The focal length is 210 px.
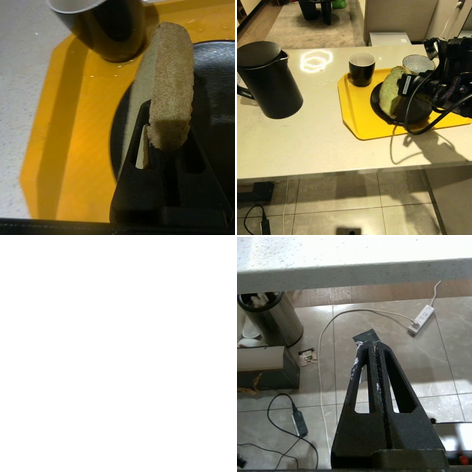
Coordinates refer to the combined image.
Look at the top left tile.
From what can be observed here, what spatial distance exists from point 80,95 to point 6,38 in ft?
0.624

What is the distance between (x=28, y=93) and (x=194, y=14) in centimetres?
24.0

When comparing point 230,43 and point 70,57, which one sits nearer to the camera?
point 230,43

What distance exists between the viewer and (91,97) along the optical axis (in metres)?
0.263

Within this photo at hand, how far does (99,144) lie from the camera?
0.238 meters

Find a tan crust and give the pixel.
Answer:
[170, 82]

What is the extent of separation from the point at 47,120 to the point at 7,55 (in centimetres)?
17.3

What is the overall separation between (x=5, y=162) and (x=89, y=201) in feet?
0.433

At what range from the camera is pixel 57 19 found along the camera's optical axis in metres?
0.330

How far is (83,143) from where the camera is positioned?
0.811 feet

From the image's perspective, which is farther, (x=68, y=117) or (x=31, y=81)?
(x=31, y=81)

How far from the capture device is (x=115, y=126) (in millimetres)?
221

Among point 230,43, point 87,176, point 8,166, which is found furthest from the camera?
point 8,166

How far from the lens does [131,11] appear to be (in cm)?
19.7

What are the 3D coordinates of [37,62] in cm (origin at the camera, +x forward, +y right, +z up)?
(31.7, -11.4, 7.9)

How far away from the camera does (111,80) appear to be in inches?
10.20

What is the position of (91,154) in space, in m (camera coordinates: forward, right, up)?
(0.239, -0.029, -0.040)

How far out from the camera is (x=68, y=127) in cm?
25.7
